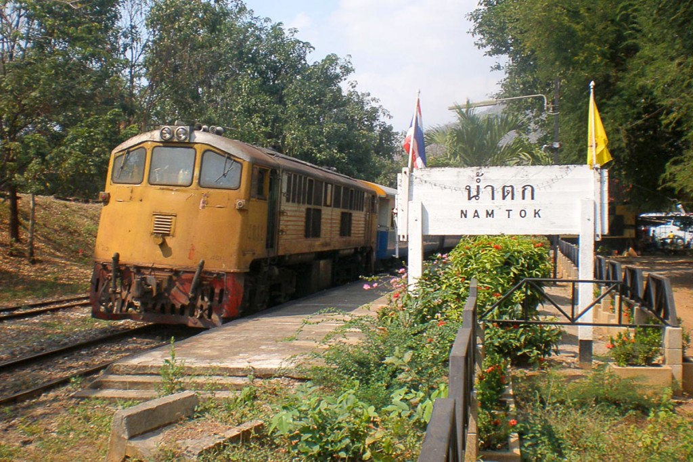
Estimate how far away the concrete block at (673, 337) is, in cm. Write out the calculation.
Endpoints: (672, 327), (672, 348)
Real size ≈ 22.6 cm
Size in the image = 348 - 327 = 21 px
Focal length ≈ 710 px
Depth = focal length × real size / size in the image = 710 × 22.6 / 21 = 764.1 cm
